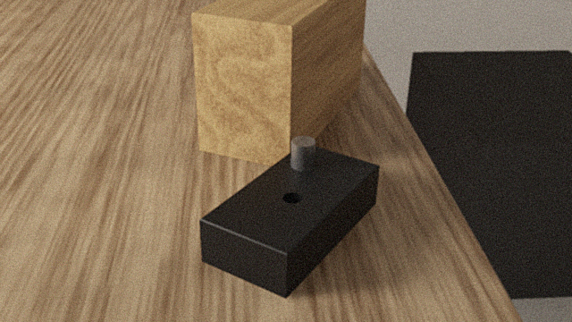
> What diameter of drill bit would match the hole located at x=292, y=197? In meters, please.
0.009
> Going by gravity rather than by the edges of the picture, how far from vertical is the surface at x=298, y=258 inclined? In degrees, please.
0
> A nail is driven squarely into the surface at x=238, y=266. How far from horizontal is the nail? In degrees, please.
0
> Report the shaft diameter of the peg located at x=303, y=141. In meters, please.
0.011
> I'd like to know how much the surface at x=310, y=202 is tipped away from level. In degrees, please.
0
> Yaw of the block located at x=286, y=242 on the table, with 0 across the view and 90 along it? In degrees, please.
58
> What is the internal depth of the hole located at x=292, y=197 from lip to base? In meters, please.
0.005
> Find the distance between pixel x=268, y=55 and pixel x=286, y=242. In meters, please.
0.108
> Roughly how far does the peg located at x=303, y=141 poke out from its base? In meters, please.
0.013
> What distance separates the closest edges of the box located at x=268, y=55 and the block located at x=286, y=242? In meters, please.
0.011
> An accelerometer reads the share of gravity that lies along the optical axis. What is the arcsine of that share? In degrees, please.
29
